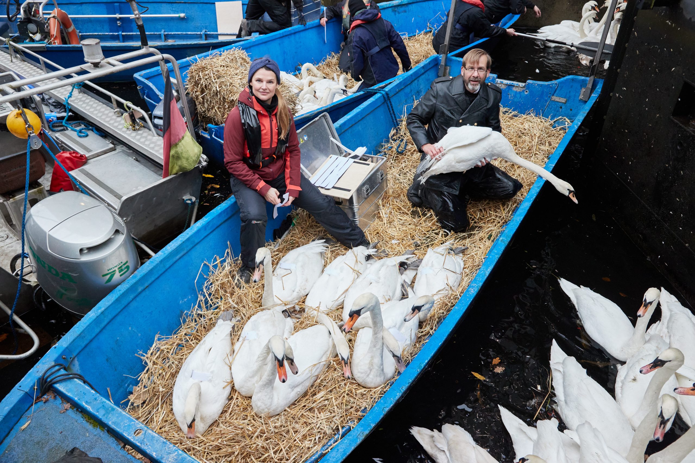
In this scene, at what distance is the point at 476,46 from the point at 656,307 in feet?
16.3

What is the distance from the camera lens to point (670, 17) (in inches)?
171

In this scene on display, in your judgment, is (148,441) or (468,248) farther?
(468,248)

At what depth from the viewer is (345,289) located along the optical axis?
3.94 metres

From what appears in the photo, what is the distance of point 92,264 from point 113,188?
57.7 inches

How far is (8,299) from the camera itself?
398 centimetres

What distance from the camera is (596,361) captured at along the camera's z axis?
390 centimetres

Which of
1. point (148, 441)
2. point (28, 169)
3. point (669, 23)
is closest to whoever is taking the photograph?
point (148, 441)

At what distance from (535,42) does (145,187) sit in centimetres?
838

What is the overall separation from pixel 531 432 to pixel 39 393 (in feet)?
10.1

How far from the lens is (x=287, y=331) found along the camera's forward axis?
3.55m

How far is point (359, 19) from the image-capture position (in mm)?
6527

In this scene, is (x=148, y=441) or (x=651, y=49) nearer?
(x=148, y=441)

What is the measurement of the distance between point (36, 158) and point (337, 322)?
10.1 ft

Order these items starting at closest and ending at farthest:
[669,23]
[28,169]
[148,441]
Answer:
1. [148,441]
2. [28,169]
3. [669,23]

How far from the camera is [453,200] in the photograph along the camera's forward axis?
15.0 feet

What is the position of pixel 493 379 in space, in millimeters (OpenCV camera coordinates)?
(1204, 1218, 3807)

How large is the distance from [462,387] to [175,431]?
2197 millimetres

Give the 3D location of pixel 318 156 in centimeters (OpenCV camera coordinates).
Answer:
(-31, -83, 508)

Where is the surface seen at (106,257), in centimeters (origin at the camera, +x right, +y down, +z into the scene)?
(-178, 19, 342)

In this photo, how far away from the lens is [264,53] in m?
7.67

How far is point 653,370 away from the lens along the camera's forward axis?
10.9ft

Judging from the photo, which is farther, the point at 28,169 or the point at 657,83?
the point at 657,83
